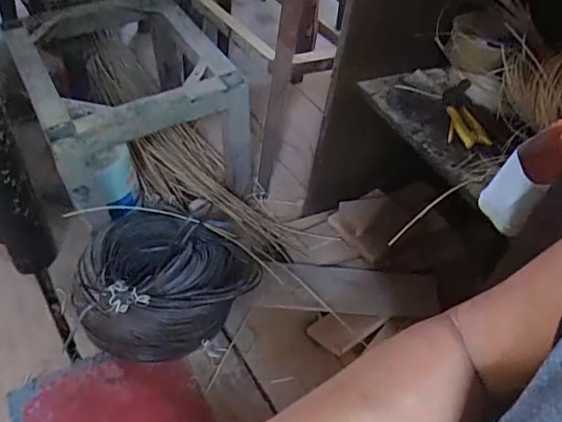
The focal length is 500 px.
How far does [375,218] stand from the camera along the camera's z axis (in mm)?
1077

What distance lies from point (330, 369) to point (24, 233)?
69.7cm

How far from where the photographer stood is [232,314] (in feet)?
3.27

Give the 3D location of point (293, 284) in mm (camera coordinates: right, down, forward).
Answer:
(26, 147, 1000)

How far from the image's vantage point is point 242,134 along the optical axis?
3.595 ft

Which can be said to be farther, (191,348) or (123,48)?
(123,48)

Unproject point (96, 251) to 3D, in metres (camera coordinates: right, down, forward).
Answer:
(-0.349, 0.077, 0.955)

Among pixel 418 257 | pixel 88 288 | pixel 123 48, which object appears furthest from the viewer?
pixel 123 48

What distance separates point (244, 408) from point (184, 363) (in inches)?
5.59

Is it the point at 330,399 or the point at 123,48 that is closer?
the point at 330,399

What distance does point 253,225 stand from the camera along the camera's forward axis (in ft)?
3.64

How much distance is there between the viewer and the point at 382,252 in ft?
3.48

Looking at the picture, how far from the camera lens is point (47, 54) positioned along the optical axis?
133.4 centimetres

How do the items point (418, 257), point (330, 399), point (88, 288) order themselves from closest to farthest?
point (330, 399), point (88, 288), point (418, 257)

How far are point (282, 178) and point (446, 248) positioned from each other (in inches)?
16.82

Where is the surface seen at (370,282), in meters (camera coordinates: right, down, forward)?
(0.187, 0.148, 1.038)

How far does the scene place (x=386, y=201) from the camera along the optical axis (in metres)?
1.13

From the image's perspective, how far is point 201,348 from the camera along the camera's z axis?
97.4 centimetres

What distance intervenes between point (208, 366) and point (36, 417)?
0.30 m

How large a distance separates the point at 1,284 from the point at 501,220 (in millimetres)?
957

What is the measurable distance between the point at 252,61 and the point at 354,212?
392 millimetres

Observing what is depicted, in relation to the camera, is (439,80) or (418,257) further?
(418,257)

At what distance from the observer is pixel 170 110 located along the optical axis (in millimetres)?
951
